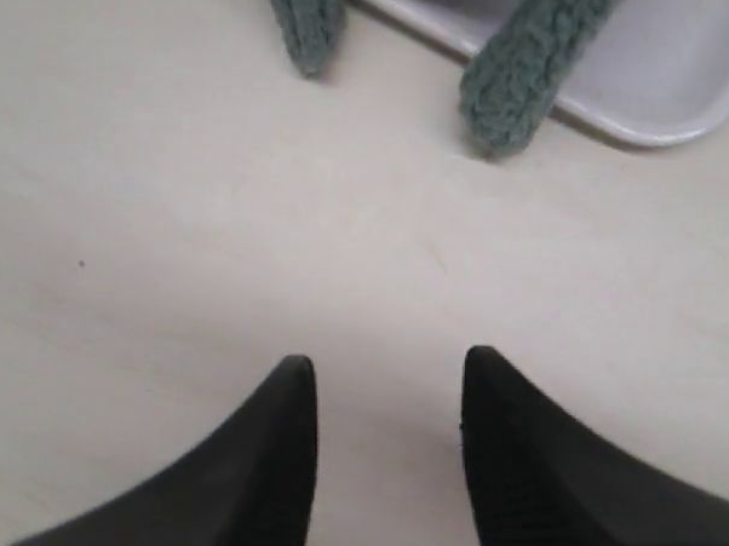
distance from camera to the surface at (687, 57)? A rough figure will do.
Maybe 22 cm.
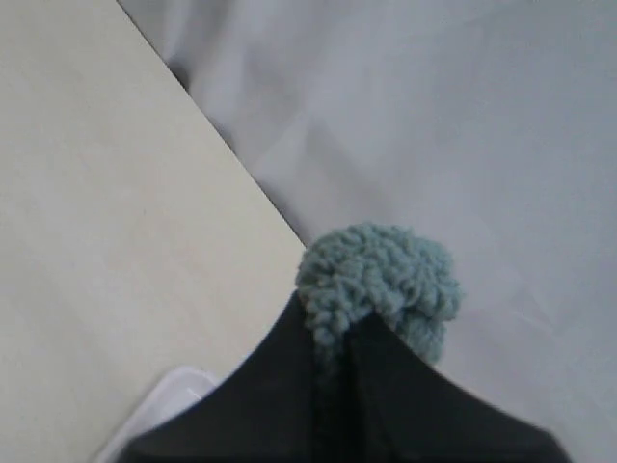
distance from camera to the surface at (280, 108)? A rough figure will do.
Maybe 52 cm.
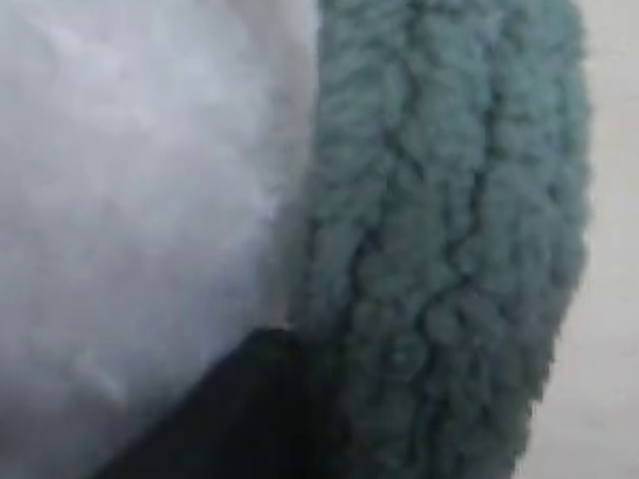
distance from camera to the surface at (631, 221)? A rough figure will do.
Maybe 31 cm.
